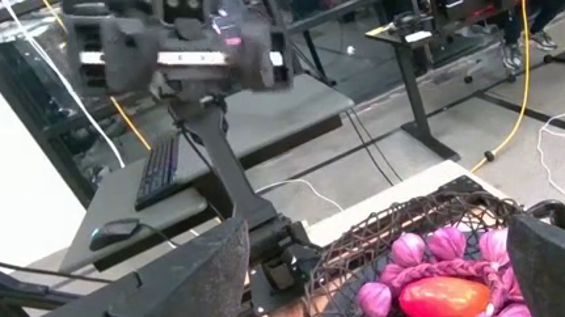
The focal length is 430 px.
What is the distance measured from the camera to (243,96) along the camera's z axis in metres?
1.480

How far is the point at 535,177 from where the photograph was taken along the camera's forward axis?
199.4 cm

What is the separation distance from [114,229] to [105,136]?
2.741 meters

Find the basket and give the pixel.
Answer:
[367,239]

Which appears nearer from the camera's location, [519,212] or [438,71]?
[519,212]

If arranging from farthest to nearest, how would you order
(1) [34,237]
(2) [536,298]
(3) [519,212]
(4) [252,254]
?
(1) [34,237], (4) [252,254], (3) [519,212], (2) [536,298]

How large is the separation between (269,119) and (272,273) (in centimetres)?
56.1

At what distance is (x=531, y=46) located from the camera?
10.610 feet

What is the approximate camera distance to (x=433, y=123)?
297.5cm

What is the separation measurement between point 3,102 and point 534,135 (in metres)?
3.636

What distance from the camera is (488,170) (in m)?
2.215

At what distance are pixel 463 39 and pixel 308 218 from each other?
85.39 inches

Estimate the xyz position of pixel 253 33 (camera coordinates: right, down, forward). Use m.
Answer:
(-0.026, -0.117, 0.405)

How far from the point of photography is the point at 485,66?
333.0 cm

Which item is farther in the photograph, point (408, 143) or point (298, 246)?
point (408, 143)

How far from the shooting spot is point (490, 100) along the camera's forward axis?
2937mm

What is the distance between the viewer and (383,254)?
0.627 metres

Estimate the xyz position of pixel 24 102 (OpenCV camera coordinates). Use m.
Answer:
(-1.908, -0.416, 3.462)
